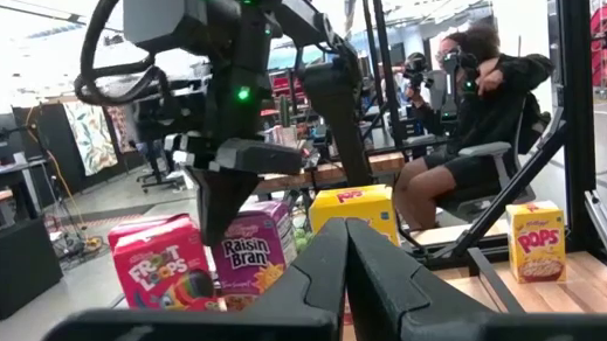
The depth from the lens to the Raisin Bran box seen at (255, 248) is 0.36 metres.
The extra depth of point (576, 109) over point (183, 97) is 0.30 metres.
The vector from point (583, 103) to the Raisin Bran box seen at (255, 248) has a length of 0.58 metres.
